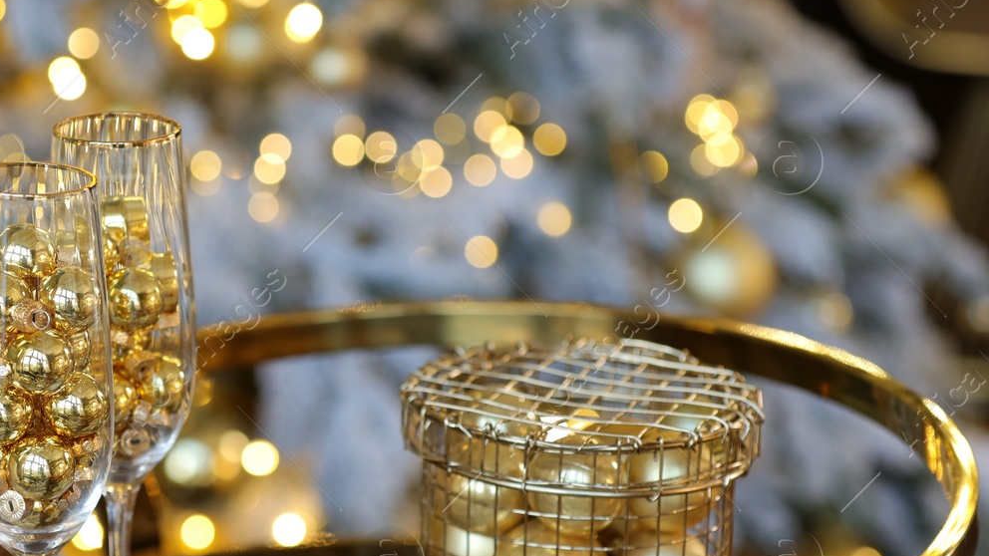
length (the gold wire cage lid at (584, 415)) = 5.4in.
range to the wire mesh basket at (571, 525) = 34.0in.
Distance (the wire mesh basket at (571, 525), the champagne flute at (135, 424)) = 6.6in.
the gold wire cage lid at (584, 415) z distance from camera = 34.5in.
